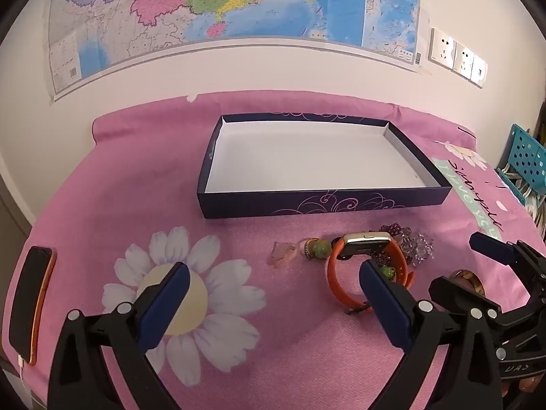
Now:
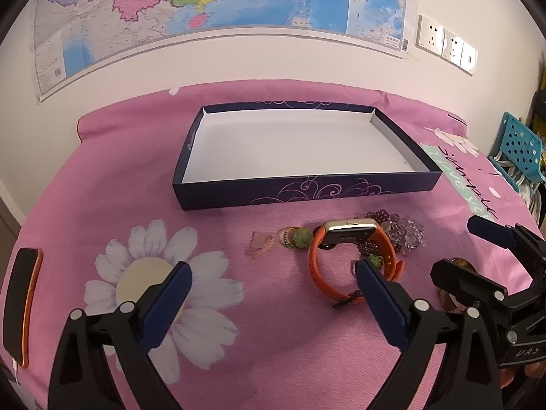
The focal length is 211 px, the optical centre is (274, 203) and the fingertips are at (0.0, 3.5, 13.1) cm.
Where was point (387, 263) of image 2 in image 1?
[399, 274]
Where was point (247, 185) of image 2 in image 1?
[269, 197]
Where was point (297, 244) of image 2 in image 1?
[316, 254]
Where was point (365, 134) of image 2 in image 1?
[379, 148]
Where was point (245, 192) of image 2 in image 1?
[267, 204]
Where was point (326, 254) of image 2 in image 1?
[342, 264]
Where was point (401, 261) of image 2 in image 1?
[412, 272]
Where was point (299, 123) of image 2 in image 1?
[316, 136]
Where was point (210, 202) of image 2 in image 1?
[232, 212]
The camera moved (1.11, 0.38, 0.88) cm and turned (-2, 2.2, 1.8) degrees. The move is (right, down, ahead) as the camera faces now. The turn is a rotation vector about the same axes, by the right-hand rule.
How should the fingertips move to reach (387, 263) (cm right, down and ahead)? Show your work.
Same point in image 1: (399, 274)
Lens distortion: too large to triangulate
Depth by eye ~ 14.0 cm
Right of the camera ~ 8.6 cm
Down from the camera ~ 4.6 cm
Offset = (right, down, depth) - fingertips = (8.6, 4.6, 14.0) - (0.0, 3.5, 13.1) = (8.6, 1.1, 0.9) cm
Would closing now pinch that exact spot? no
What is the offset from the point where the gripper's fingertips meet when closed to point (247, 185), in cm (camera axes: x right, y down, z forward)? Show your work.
Same point in image 1: (269, 197)
Lens distortion: small
Without the rotation = (269, 197) rotated by (2, -2.2, -1.8) degrees = (261, 190)
Disparity in x = 261 - 247 = 14 px
Pixels from centre = 261 - 274 = -13 px
Depth = (focal length * move right - pixels from centre * move ahead) / disparity = (211 * 1.11 - (-13) * 0.88) / 14 = (234.21 - (-11.44)) / 14 = 245.65 / 14 = 17.5 cm
Right of the camera = (x - centre x) * depth / focal length = (247 - 274) * 17.5 / 211 = -2.2 cm
Down from the camera = (y - centre y) * depth / focal length = (185 - 203) * 17.5 / 211 = -1.5 cm
Offset = (right, down, depth) - fingertips = (-2.2, -1.5, 17.5) - (0.0, 3.5, 13.1) = (-2.2, -5.0, 4.4) cm
Would closing now pinch that exact spot? no
